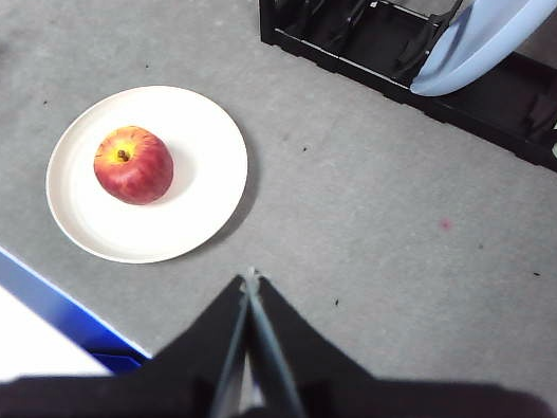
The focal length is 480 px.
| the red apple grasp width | 7.5 centimeters |
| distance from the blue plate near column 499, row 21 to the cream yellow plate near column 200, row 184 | 30.7 centimeters |
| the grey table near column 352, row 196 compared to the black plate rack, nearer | The grey table |
